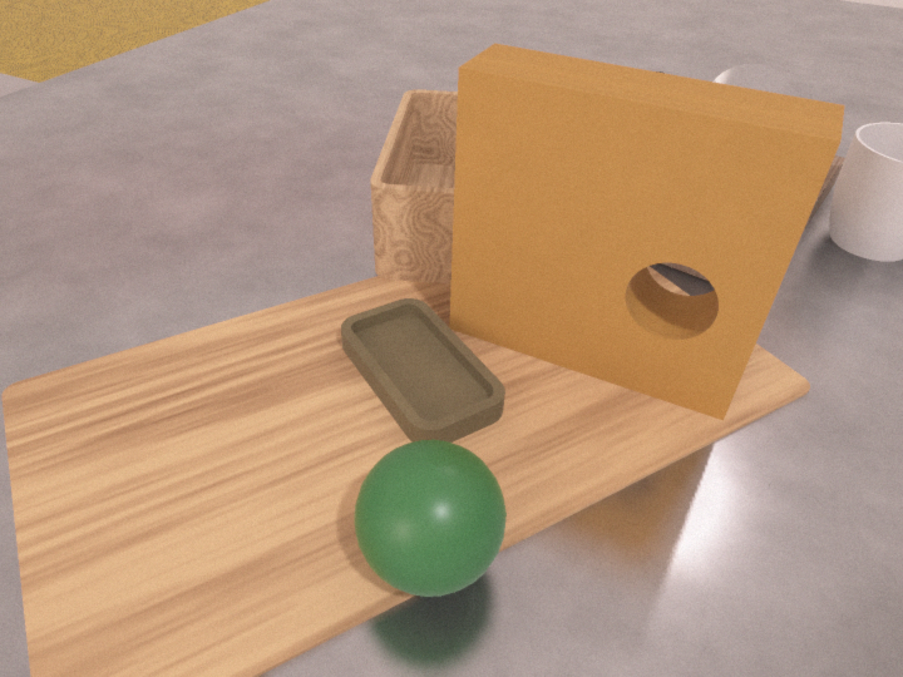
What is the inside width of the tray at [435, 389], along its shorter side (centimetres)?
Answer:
4.3 cm
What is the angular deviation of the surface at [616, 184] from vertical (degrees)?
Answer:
0 deg
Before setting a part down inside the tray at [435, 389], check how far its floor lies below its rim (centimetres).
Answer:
0.8 cm
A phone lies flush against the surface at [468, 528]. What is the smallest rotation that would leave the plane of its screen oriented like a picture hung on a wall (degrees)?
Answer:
40 deg
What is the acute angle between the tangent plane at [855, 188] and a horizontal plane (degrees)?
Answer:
86 deg
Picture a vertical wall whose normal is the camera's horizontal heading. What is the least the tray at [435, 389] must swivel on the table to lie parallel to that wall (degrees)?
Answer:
58 deg
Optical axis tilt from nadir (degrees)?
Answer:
50 deg
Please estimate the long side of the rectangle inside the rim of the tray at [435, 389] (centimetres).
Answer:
8.9 cm
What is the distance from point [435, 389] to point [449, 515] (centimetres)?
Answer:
12.2 cm
